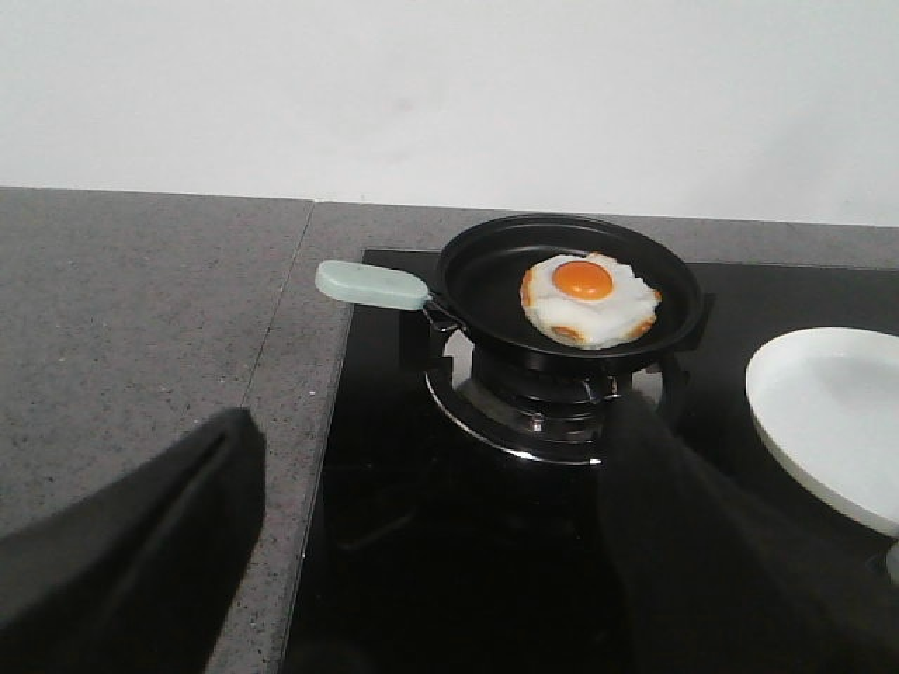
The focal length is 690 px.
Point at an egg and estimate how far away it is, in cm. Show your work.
Pixel: (587, 302)
Edge pixels: (521, 301), (659, 301)
Apparent size = 659 - 521 = 138 px
Actual size ≈ 8.9 cm
Depth = focal length · actual size / apparent size = 690 · 8.9 / 138 = 44.5 cm
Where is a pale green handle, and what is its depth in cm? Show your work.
Pixel: (347, 281)
Edge pixels: (316, 276), (430, 296)
Apparent size = √((430 - 316)² + (296 - 276)²) = 116 px
Actual size ≈ 6.4 cm
Depth = focal length · actual size / apparent size = 690 · 6.4 / 116 = 38.1 cm
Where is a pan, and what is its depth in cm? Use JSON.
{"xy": [467, 266], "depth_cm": 46.7}
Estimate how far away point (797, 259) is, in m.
0.660
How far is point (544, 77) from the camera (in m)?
0.640
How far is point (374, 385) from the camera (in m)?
0.471
